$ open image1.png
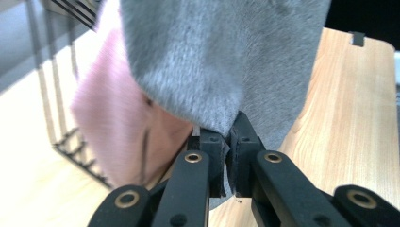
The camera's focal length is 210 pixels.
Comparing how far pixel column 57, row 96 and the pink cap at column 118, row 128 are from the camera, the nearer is the pink cap at column 118, row 128.
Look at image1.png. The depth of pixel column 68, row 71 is 380 mm.
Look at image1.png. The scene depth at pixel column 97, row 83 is 136 mm.
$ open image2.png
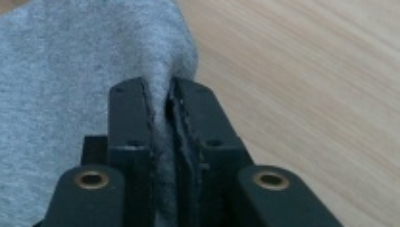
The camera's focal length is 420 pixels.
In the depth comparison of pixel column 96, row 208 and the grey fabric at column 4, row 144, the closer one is pixel column 96, row 208.
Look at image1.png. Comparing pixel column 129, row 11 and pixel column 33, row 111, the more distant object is pixel column 33, row 111.
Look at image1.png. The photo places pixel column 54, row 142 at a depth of 295 mm.
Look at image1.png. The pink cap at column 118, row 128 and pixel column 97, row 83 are 37 mm apart.
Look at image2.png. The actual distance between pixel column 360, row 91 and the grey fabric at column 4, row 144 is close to 158 mm.
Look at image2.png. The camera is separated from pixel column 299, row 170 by 179 mm.
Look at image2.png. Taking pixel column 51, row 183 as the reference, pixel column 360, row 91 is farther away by 49 mm.
